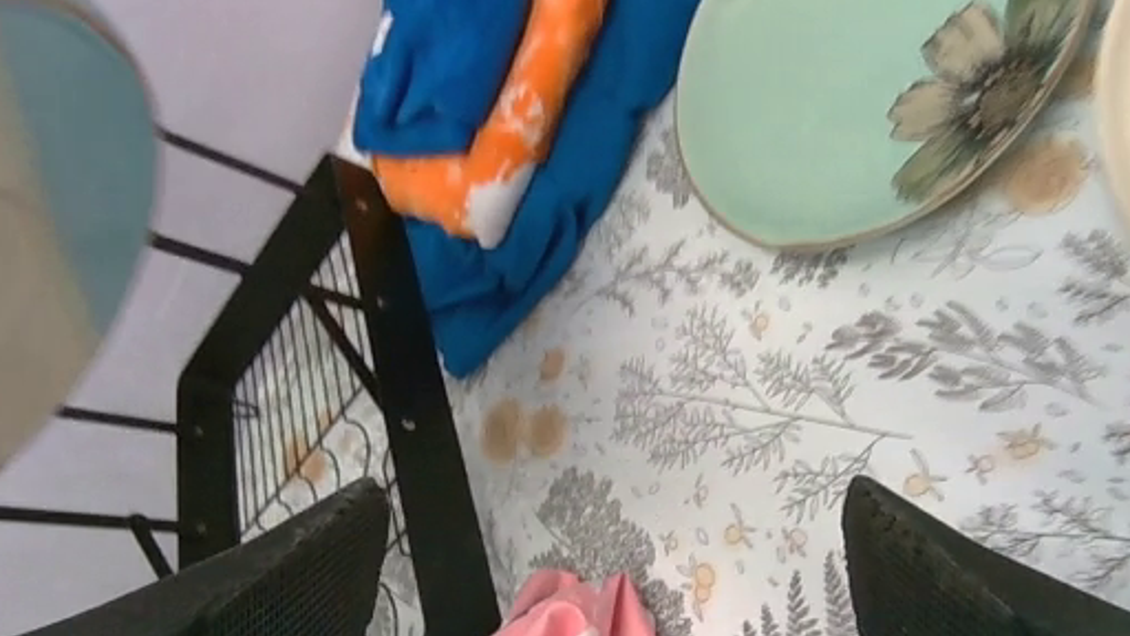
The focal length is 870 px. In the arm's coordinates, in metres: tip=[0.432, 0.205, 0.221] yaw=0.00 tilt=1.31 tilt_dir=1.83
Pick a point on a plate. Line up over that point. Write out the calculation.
Plate: pixel (892, 18)
Spot straight below the gripper: (1052, 583)
Gap right in the image ≈ -0.024 m
Gap up in the image ≈ 0.238 m
Image right, in the arm's axes = (cos(yaw), sin(yaw)) = (cos(0.00), sin(0.00)) = (1.000, 0.000)
Image up, in the arm's axes = (-sin(yaw), cos(yaw)) = (0.000, 1.000)
Move = gap right × image right + gap up × image up = -0.024 × (1.000, 0.000) + 0.238 × (0.000, 1.000) = (-0.024, 0.238) m
Goal = tip + move = (0.432, 0.205) + (-0.024, 0.238) = (0.408, 0.443) m
Distance to move = √((-0.024)² + 0.238²) = 0.239 m
Lined up before the move (within 0.02 m)? 0.239 ≥ 0.02, so no
